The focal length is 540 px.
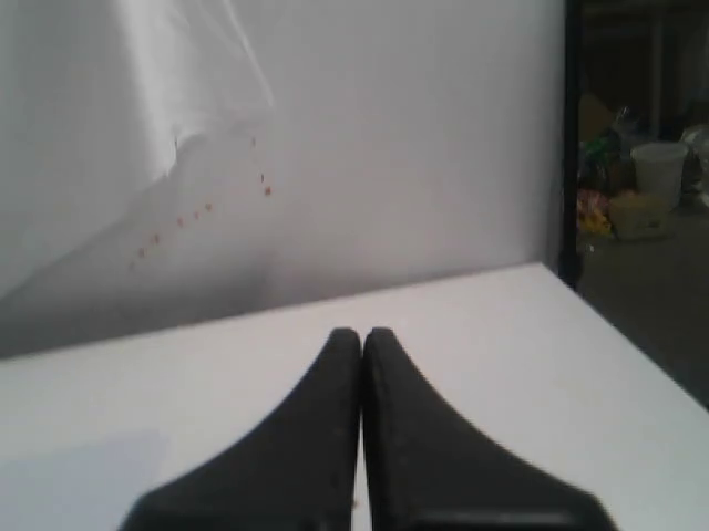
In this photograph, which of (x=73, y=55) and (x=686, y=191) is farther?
(x=686, y=191)

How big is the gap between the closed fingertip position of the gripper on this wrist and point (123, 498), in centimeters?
40.6

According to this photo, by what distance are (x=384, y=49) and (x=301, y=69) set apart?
10.6 cm

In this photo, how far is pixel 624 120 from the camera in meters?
3.677

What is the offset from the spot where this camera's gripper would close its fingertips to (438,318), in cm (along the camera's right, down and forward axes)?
(9.7, 5.4, 51.9)

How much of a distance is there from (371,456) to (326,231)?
2.188 feet

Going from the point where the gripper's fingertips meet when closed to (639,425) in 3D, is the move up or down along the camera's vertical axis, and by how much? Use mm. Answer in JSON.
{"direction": "down", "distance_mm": 109}

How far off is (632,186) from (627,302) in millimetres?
1284

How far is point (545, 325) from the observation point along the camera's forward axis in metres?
0.590

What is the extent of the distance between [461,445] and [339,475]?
18mm

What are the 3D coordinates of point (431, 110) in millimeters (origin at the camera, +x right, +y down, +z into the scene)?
(100, -173, 710)

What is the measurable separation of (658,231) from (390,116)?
2499 mm

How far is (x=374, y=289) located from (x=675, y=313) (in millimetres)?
1671

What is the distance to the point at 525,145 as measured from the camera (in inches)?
28.97

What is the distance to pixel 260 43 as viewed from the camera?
0.669 metres

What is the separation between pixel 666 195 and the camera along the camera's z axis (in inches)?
115.28

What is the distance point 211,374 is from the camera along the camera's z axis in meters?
0.594

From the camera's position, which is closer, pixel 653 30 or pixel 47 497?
pixel 47 497

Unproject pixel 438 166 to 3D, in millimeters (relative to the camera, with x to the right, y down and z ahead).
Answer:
(113, -104, 736)

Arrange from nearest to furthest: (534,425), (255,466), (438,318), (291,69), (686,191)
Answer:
(255,466) < (534,425) < (438,318) < (291,69) < (686,191)

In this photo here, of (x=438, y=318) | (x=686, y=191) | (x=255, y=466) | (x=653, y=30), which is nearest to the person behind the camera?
(x=255, y=466)

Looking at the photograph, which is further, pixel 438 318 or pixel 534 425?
pixel 438 318

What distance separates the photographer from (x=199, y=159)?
0.715 meters

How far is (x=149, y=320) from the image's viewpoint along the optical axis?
785 millimetres

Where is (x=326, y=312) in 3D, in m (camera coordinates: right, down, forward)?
(-0.036, 0.088, 0.693)

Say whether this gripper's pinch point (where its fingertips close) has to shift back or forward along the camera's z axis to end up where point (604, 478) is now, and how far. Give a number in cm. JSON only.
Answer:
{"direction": "forward", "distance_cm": 26.9}

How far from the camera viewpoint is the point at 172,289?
0.773 metres
